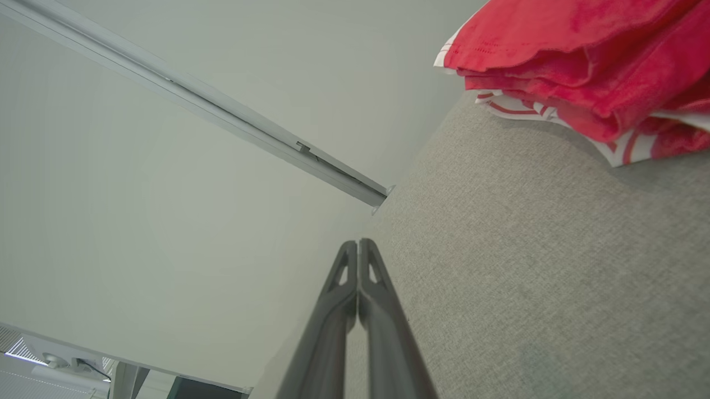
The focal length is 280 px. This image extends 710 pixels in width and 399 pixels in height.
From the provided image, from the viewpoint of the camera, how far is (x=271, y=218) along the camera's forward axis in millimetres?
767

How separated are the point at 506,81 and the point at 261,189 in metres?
0.645

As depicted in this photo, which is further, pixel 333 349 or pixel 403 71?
pixel 403 71

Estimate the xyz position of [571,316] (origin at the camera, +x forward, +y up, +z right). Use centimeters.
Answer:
(12.7, -5.6, 10.4)

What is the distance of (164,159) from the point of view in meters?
0.679

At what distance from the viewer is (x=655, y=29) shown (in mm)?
106

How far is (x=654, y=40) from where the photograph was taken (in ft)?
0.357

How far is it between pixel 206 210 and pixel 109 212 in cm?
26.0

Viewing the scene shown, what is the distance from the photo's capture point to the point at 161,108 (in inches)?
24.95

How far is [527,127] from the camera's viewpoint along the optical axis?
221mm

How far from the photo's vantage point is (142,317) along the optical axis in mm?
879

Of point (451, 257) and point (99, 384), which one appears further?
point (99, 384)

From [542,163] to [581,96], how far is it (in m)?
0.072

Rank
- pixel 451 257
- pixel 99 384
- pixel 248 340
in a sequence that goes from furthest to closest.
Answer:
1. pixel 99 384
2. pixel 248 340
3. pixel 451 257

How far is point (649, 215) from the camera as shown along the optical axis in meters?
0.121

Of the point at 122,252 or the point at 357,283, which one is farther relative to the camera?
the point at 122,252

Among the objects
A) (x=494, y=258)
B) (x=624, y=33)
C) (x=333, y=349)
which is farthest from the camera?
(x=494, y=258)

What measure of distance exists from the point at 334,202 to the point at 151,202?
483 millimetres

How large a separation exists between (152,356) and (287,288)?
2.030 ft

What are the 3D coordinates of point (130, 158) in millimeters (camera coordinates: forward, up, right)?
(671, 100, -548)

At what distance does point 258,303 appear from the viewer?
888mm

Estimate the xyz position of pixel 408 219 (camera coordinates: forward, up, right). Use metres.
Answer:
(0.312, -0.022, 0.060)

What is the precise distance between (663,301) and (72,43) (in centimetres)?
92.0
